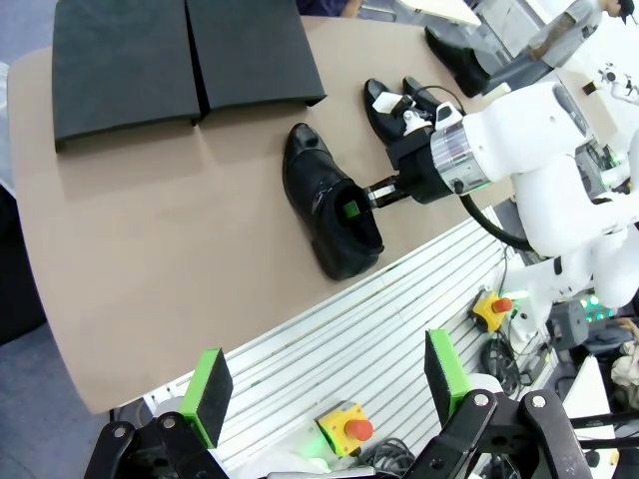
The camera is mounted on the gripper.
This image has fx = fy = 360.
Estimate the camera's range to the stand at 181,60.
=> 46.1 cm.
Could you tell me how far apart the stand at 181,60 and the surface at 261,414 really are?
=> 58.9 cm.
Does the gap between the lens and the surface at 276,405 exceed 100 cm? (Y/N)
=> N.
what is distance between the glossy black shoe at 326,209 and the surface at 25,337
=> 123.2 cm.
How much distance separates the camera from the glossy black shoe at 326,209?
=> 50.7 cm.
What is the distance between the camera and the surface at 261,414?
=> 57.6 cm.
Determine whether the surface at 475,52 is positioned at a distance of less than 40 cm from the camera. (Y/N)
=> N.
